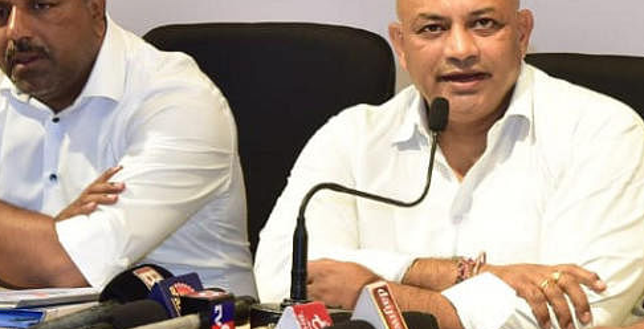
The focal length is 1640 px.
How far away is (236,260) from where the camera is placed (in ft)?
10.6

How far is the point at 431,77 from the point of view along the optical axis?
2866 millimetres

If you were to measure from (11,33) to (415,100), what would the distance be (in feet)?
2.53

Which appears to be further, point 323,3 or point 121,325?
point 323,3

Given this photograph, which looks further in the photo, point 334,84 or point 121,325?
point 334,84

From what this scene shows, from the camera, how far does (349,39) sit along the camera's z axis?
320cm

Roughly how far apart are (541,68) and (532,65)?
2 centimetres

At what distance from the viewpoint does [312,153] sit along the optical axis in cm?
299

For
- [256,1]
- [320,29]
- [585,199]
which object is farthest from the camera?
[256,1]

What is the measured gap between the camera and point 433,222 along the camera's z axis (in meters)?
2.92

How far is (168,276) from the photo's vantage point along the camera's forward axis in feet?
7.53

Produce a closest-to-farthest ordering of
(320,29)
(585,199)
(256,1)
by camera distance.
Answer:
(585,199)
(320,29)
(256,1)

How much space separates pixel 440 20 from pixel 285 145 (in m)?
0.52

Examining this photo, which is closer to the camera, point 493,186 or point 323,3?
point 493,186

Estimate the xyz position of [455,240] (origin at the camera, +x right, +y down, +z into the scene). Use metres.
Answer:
(0.24, 0.13, 2.89)

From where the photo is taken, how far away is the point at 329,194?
9.60 feet

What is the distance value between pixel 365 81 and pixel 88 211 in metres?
0.60

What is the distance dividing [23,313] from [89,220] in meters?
0.55

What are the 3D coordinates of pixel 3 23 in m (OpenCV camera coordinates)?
(-0.60, -0.26, 3.11)

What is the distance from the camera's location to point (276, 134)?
3.25 m

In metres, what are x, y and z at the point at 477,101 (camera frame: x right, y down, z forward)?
(0.27, -0.11, 2.84)

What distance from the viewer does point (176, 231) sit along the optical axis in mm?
3125

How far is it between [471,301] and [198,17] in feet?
5.24
